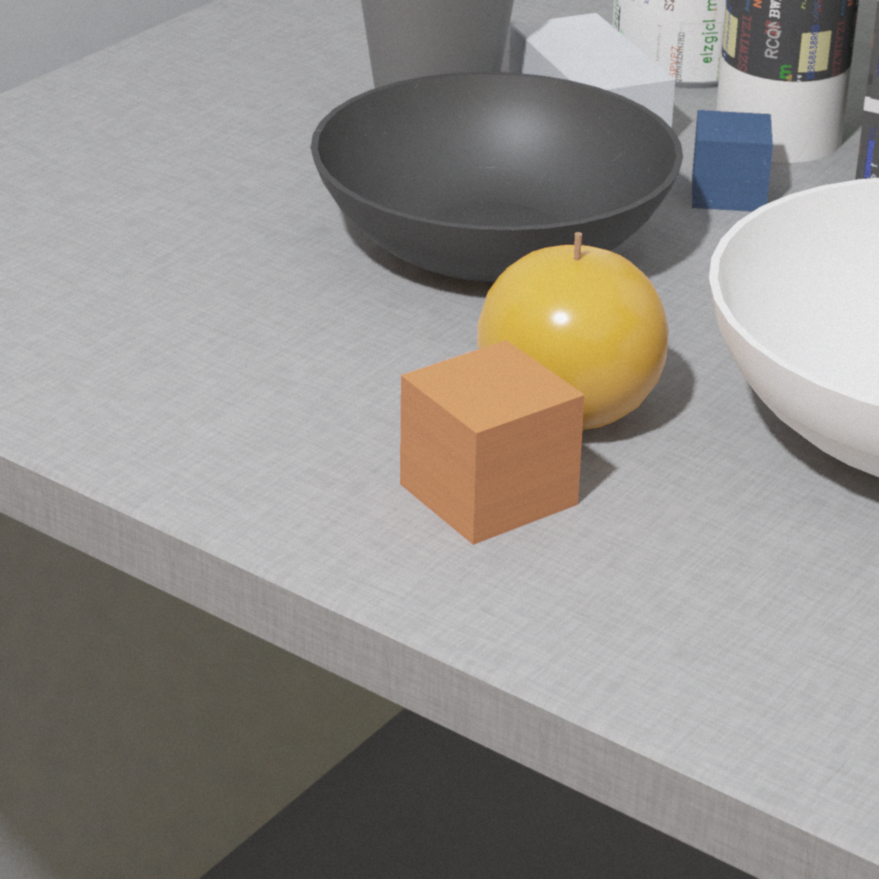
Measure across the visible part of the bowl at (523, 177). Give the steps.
True size ≈ 14.5 cm
Edge pixels: (320, 177), (676, 177)
Size in pixels = 676 - 320 = 356 px
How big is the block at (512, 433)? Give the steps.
True size ≈ 7.1 cm
Edge pixels: (400, 471), (583, 411)
Size in pixels = sqrt((583 - 400)^2 + (471 - 411)^2) = 193 px
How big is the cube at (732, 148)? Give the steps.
True size ≈ 4.5 cm
Edge pixels: (729, 209), (735, 112)
Size in pixels = sqrt((735 - 729)^2 + (209 - 112)^2) = 97 px
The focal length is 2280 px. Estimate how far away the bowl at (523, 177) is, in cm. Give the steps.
Distance = focal length * true size / size in pixels = 2280 * 14.5 / 356 = 92.9 cm
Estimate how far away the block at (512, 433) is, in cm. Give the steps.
Distance = focal length * true size / size in pixels = 2280 * 7.1 / 193 = 83.9 cm
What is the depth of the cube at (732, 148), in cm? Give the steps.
Distance = focal length * true size / size in pixels = 2280 * 4.5 / 97 = 105.8 cm
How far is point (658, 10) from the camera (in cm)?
110.3
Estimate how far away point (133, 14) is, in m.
1.322
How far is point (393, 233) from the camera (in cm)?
91.0
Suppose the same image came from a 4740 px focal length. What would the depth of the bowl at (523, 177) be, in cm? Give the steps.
Distance = focal length * true size / size in pixels = 4740 * 14.5 / 356 = 193.1 cm
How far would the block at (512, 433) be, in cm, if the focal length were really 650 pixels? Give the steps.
Distance = focal length * true size / size in pixels = 650 * 7.1 / 193 = 23.9 cm
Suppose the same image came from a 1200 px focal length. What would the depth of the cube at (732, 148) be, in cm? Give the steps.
Distance = focal length * true size / size in pixels = 1200 * 4.5 / 97 = 55.7 cm
